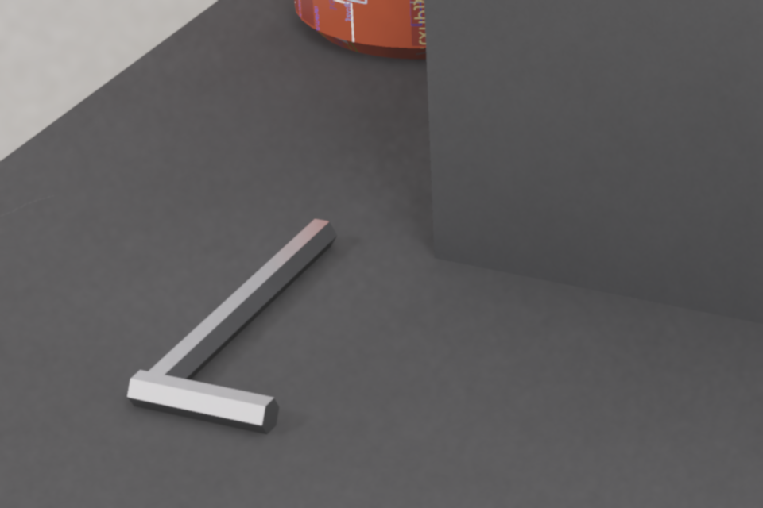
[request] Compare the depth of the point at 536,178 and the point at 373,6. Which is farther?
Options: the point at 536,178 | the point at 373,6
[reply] the point at 373,6
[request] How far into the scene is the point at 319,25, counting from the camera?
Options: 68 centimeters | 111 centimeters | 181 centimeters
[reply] 68 centimeters
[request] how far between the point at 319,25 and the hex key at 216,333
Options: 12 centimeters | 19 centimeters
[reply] 19 centimeters
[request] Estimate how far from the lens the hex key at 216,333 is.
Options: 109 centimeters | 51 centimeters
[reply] 51 centimeters
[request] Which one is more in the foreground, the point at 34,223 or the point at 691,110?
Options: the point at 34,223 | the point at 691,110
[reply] the point at 691,110
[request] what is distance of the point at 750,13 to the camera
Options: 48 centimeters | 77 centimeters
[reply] 48 centimeters
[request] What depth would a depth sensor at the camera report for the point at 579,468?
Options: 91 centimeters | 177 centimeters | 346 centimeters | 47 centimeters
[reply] 47 centimeters
